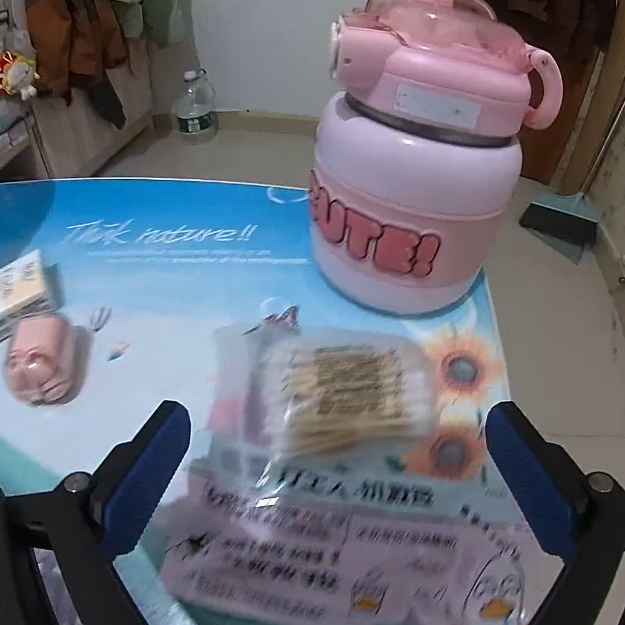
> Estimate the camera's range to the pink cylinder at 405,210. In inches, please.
5.8in from the camera.
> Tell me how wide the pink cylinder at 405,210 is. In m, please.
0.093m
